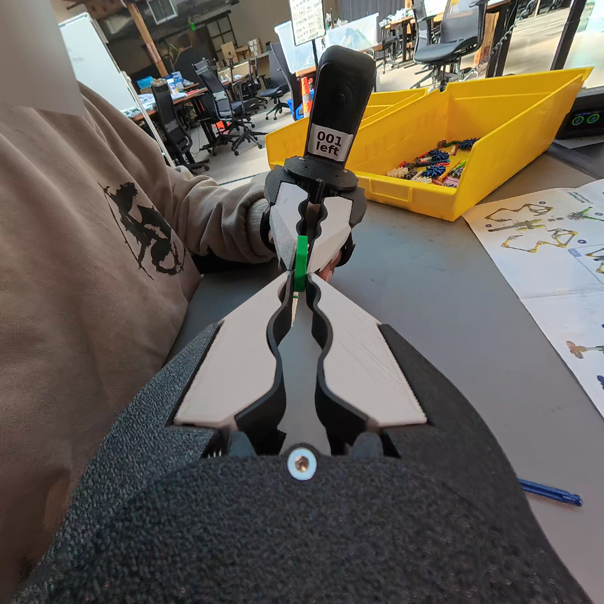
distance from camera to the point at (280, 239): 177 millimeters
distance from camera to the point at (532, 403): 185 millimeters
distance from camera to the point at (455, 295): 269 millimeters
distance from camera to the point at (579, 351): 201 millimeters
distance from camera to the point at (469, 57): 3573 millimeters
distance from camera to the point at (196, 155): 4433 millimeters
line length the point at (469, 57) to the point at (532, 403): 5357 millimeters
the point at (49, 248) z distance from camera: 210 millimeters
